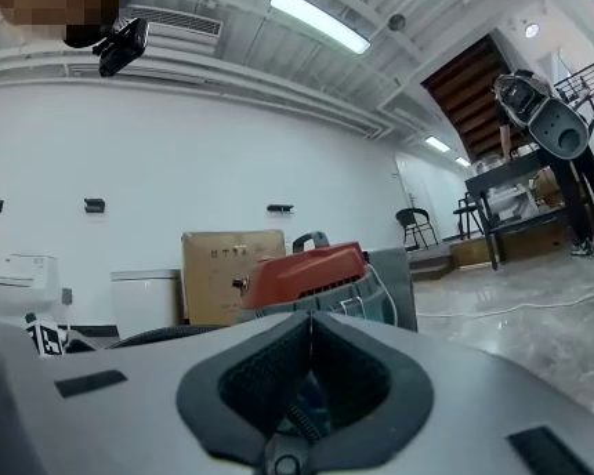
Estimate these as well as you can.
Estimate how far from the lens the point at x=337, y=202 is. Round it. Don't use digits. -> Nine feet
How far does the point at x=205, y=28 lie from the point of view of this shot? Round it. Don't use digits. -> Four feet
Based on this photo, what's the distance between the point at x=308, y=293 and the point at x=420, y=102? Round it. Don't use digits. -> Thirteen feet
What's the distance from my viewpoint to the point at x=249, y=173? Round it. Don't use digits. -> Seven feet
